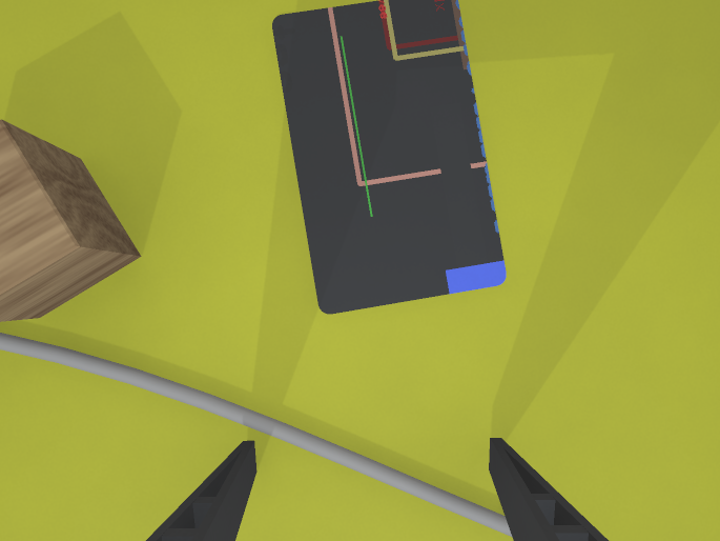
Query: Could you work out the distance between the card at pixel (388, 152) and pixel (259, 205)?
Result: 4 centimeters
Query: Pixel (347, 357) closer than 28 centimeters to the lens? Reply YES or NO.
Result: YES
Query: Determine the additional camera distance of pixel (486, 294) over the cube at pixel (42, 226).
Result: 4 centimeters
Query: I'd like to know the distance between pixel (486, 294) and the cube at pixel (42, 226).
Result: 11 centimeters
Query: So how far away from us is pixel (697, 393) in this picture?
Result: 14 centimeters
